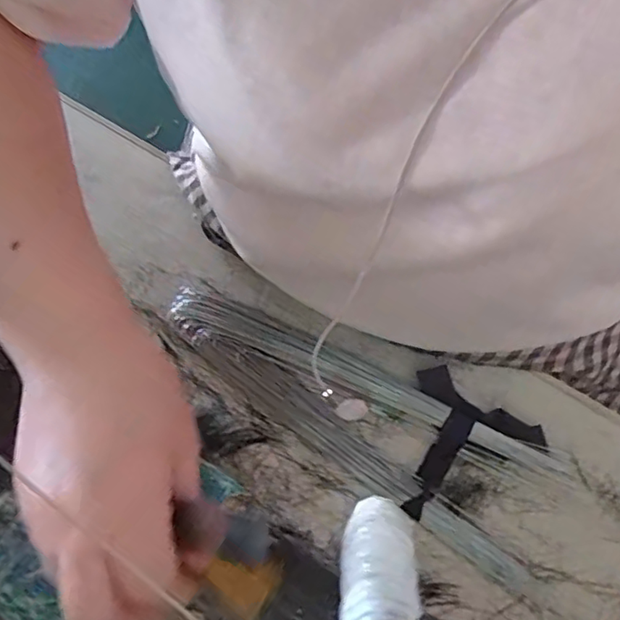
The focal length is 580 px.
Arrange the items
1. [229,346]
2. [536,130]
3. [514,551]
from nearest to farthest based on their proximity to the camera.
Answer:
1. [536,130]
2. [514,551]
3. [229,346]

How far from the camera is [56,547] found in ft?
0.720

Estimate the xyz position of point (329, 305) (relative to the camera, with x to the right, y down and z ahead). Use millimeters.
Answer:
(11, -3, 338)

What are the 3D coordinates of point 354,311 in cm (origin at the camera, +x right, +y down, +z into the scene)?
(2.5, 0.1, 32.9)

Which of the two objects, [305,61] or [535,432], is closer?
[305,61]

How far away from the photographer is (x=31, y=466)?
23.1cm

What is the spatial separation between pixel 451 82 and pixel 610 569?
0.290 m

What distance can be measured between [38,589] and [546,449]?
289mm

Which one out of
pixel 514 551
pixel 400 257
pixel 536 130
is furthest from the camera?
pixel 514 551

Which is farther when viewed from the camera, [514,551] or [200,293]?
[200,293]

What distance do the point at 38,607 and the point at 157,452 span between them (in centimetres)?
10.8

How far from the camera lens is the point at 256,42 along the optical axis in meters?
0.188

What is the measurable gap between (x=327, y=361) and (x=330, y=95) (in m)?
0.218

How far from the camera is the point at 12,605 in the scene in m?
0.267

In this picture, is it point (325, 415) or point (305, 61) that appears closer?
point (305, 61)

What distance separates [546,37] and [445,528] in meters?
0.260

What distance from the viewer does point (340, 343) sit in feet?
1.274

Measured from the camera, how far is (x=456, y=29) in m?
0.176

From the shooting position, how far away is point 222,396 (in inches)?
14.48

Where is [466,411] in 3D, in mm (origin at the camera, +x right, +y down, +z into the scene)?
(98, 63, 362)

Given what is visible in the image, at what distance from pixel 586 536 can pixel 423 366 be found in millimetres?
134

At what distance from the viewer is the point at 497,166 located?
185mm

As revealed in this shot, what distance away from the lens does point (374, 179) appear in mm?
208
